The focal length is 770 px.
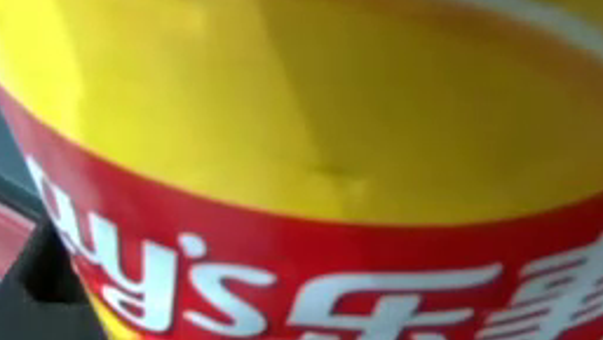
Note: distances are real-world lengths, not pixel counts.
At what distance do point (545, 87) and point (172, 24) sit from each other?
0.02 meters

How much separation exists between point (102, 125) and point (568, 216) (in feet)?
0.10

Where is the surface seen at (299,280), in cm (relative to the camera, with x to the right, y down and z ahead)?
(0.0, 0.7, 5.4)

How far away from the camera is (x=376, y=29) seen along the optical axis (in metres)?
0.04

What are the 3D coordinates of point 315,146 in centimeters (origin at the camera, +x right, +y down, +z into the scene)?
(0.1, -0.1, 4.5)

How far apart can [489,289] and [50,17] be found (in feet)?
0.12

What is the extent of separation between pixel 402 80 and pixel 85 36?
18 millimetres

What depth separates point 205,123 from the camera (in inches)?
1.76

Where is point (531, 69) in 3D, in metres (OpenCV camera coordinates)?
(0.013, -0.006, 0.042)

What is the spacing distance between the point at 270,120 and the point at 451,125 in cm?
1.0

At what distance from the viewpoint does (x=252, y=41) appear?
4.0 centimetres

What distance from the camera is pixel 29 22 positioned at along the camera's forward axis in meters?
0.04

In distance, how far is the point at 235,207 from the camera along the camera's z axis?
0.161 ft

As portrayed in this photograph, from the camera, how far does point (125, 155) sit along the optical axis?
48mm

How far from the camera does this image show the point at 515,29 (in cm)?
4.0

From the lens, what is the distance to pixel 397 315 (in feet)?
0.18

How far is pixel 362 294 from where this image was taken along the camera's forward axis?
55 millimetres
